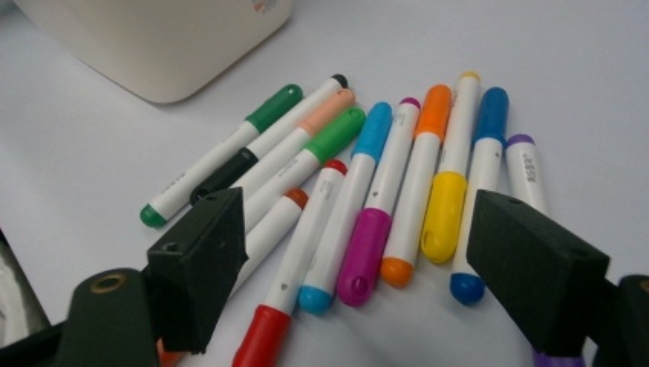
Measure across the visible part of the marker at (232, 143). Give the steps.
True span ≈ 13.6 cm
Endpoints: (144, 224), (295, 86)
Span in the image = √((295 - 144)² + (224 - 86)²) = 205 px
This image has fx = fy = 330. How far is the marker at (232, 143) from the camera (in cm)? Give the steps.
Distance from the camera = focal length × true span / span in the image = 330 × 13.6 / 205 = 21.9 cm
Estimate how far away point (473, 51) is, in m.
0.252
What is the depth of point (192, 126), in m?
0.254
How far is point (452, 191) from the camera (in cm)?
16.9
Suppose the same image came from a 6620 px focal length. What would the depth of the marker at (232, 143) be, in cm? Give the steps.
Distance from the camera = focal length × true span / span in the image = 6620 × 13.6 / 205 = 439.2 cm
